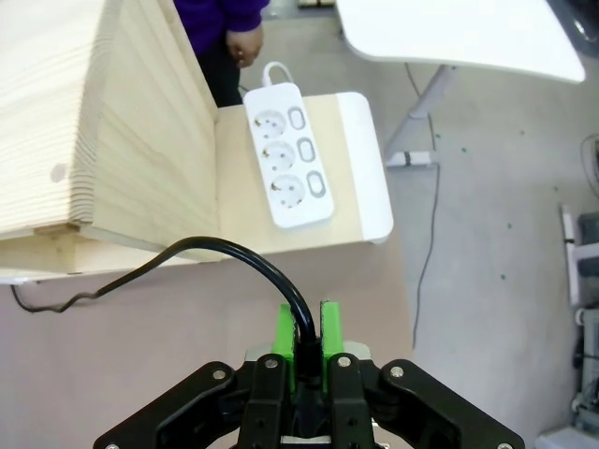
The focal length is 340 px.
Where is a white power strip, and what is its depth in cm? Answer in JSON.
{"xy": [294, 178], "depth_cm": 36.7}
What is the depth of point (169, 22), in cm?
22.1
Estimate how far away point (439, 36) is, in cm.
52.4
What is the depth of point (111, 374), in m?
0.413
